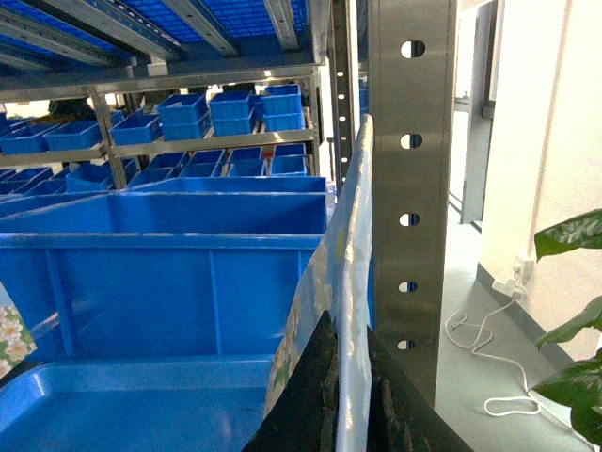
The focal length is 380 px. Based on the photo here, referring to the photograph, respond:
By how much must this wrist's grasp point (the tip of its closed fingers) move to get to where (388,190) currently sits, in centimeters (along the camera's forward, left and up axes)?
(13.1, -4.1, 4.9)

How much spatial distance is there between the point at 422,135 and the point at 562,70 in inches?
49.97

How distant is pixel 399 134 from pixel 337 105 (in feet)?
2.147

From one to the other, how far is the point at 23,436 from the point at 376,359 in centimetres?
45.4

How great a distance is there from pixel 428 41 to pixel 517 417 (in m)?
1.354

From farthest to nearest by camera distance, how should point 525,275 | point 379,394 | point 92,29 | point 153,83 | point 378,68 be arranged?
point 525,275, point 153,83, point 92,29, point 378,68, point 379,394

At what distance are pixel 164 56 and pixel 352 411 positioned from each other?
95.2cm

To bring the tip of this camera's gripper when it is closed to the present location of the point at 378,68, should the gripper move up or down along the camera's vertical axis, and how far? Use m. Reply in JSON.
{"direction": "up", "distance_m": 0.113}

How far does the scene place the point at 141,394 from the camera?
0.428 m

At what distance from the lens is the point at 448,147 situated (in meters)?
0.221

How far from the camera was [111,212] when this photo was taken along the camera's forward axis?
76.0 centimetres

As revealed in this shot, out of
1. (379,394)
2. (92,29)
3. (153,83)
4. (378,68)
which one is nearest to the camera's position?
(379,394)

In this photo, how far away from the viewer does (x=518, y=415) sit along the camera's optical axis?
47.34 inches

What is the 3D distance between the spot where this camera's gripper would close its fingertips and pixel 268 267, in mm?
318

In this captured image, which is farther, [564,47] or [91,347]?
[564,47]

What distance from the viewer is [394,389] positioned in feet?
0.228

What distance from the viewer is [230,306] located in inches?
16.96

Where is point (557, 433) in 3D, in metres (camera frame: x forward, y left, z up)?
(1.136, -0.756, -0.606)

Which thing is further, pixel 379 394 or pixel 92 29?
pixel 92 29

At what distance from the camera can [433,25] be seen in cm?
19.8

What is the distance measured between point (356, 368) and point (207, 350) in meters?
0.409

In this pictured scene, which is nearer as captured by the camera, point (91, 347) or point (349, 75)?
point (91, 347)

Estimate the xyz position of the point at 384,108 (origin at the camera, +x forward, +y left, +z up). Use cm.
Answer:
(21.4, -4.4, 7.1)

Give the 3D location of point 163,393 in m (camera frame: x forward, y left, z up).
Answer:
(0.428, 0.164, -0.182)

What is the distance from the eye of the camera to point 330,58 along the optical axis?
813mm

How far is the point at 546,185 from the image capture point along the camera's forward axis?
1.278 metres

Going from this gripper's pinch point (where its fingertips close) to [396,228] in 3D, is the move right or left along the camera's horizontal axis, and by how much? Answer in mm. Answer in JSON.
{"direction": "right", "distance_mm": 48}
